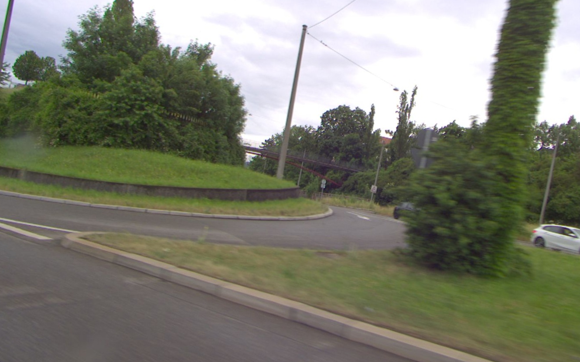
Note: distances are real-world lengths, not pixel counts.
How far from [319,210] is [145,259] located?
54.1 feet

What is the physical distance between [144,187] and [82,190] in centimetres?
249

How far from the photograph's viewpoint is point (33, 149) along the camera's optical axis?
26.9m

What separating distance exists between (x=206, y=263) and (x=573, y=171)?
58.6 m

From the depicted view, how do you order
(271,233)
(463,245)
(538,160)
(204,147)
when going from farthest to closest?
(538,160), (204,147), (271,233), (463,245)

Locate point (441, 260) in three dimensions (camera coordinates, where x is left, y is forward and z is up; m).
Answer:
(-3.42, 9.32, -1.73)

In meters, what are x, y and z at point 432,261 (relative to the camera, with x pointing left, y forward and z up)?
(-3.18, 9.24, -1.74)

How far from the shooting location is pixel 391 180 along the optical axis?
74933 millimetres

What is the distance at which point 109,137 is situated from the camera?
87.6ft

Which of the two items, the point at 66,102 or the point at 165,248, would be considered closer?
the point at 165,248

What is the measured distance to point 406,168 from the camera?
76.6 meters

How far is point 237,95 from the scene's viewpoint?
107 feet

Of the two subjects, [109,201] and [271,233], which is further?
[109,201]

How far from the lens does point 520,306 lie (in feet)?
21.3

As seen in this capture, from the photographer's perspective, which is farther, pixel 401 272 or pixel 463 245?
pixel 401 272

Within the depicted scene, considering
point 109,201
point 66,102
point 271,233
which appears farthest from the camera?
point 66,102

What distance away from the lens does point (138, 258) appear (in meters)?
7.35

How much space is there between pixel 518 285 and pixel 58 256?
28.1 feet

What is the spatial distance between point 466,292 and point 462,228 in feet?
4.90

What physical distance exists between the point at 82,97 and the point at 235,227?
17.8 metres

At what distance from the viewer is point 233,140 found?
32.6m

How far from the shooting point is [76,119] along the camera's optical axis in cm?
2647

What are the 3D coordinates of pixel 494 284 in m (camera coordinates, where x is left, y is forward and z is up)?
(-4.00, 7.98, -1.96)
